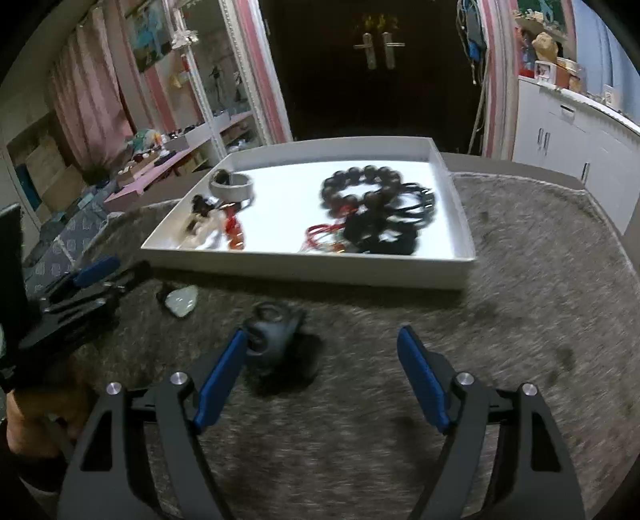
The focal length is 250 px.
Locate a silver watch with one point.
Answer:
(232, 185)

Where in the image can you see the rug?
(539,280)

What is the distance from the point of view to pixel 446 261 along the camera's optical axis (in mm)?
146

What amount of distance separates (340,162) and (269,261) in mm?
226

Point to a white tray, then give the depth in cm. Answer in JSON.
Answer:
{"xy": [320, 272], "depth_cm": 18.5}

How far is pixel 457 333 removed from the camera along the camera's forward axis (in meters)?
0.146

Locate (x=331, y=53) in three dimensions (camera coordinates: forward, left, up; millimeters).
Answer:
(1187, -74, 1389)

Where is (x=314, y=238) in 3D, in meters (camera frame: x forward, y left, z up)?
(0.234, 0.006, 0.023)

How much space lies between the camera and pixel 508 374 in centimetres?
11.4

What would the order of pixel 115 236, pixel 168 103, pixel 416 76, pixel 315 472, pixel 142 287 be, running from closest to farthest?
1. pixel 315 472
2. pixel 142 287
3. pixel 115 236
4. pixel 416 76
5. pixel 168 103

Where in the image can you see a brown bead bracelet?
(360, 180)

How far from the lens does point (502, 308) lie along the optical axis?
14.8 centimetres

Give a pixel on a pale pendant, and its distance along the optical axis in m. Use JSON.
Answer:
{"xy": [182, 301], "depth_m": 0.204}

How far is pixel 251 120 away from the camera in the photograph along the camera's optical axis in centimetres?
202.1

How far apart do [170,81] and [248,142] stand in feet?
3.241

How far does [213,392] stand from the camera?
0.070 m

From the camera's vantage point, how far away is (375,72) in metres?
1.232

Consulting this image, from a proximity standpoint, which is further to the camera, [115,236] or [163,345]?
[115,236]

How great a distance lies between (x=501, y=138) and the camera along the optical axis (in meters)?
1.096

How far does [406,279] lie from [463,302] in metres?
0.050

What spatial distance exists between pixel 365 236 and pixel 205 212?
18.4cm

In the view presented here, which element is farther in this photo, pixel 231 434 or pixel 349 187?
pixel 349 187
